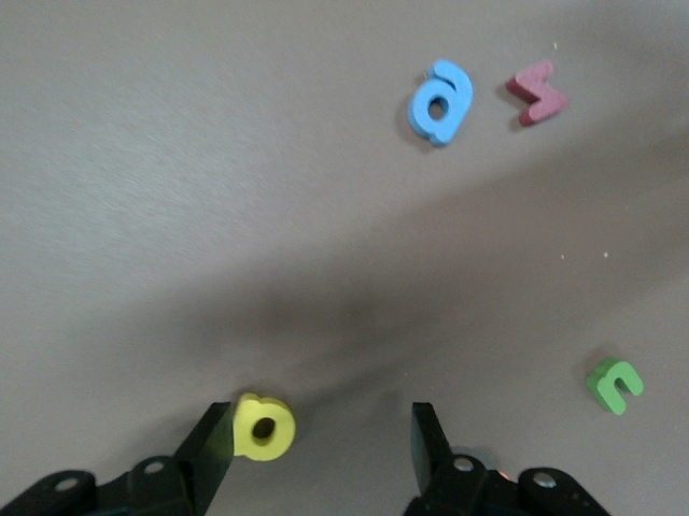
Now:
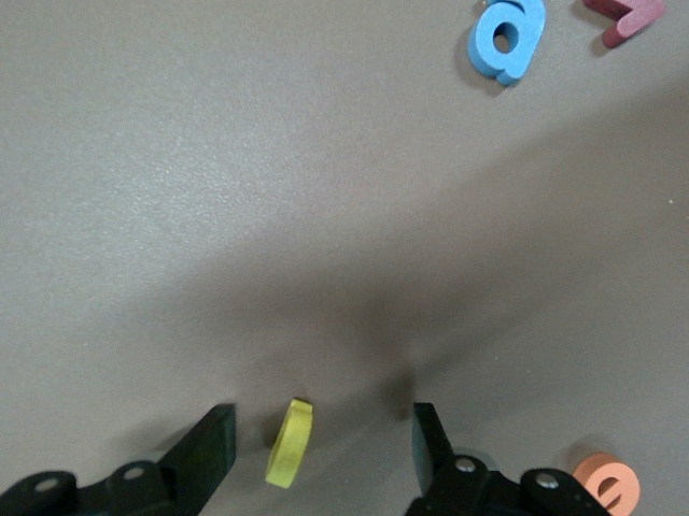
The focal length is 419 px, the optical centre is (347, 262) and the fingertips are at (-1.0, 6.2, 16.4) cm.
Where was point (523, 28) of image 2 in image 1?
[453, 102]
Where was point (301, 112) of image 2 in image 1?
[260, 147]
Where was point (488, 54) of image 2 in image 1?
[422, 119]
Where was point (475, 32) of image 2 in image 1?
[413, 100]
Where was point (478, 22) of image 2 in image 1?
[417, 91]
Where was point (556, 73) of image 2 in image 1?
[478, 141]
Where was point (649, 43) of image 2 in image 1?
[554, 128]
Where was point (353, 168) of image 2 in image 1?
[299, 199]
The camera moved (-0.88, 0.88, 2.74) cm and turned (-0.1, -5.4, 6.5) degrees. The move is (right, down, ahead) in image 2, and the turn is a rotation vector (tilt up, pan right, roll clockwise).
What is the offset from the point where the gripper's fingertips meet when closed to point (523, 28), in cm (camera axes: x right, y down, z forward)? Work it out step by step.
Same point in image 1: (453, 102)
Lens distortion: small
Without the rotation = (453, 102) rotated by (0.1, 5.4, -6.5) degrees = (477, 83)
Disparity in y = 83 − 28 = 55 px
Pixels from centre = 83 − 262 = -179 px
Depth = (focal length × move down − pixels from centre × move ahead) / disparity = (419 × 0.88 − (-179) × 2.74) / 55 = (368.72 − (-490.46)) / 55 = 859.18 / 55 = 15.6 cm
Right of the camera ≈ 6.6 cm
Down from the camera ≈ -8.9 cm
From the fingertips = (right, down, depth) − fingertips = (6.6, -8.9, 15.6) − (-1.0, 6.2, 16.4) = (7.6, -15.1, -0.8) cm
Between the fingers? no
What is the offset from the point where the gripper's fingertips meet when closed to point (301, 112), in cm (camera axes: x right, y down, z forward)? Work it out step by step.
Same point in image 1: (260, 147)
Lens distortion: small
Without the rotation = (260, 147) rotated by (0.1, 5.4, -6.5) degrees = (288, 156)
Disparity in y = 156 − 112 = 44 px
Pixels from centre = 156 − 262 = -106 px
Depth = (focal length × move down − pixels from centre × move ahead) / disparity = (419 × 0.88 − (-106) × 2.74) / 44 = (368.72 − (-290.44)) / 44 = 659.16 / 44 = 15.0 cm
Right of the camera = (x − centre x) × depth / focal length = (301 − 347) × 15.0 / 419 = -1.6 cm
Down from the camera = (y − centre y) × depth / focal length = (112 − 262) × 15.0 / 419 = -5.4 cm
From the fingertips = (right, down, depth) − fingertips = (-1.6, -5.4, 15.0) − (-1.0, 6.2, 16.4) = (-0.6, -11.6, -1.4) cm
Between the fingers? no
